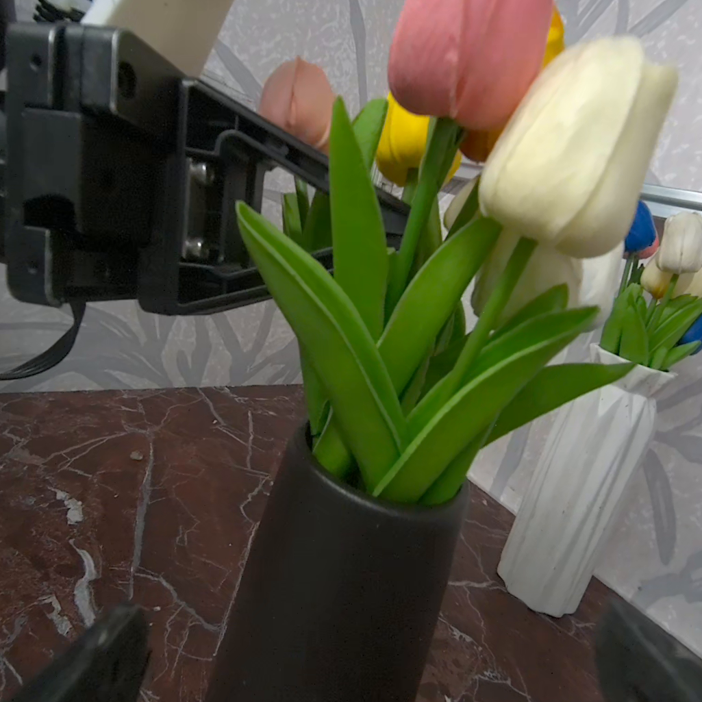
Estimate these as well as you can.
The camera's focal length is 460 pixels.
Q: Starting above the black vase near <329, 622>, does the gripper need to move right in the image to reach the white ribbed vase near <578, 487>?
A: Yes.
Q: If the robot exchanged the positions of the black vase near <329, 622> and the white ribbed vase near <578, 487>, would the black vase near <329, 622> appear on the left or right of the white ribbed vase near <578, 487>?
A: Right.
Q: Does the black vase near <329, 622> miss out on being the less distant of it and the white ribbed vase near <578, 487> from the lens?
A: No.
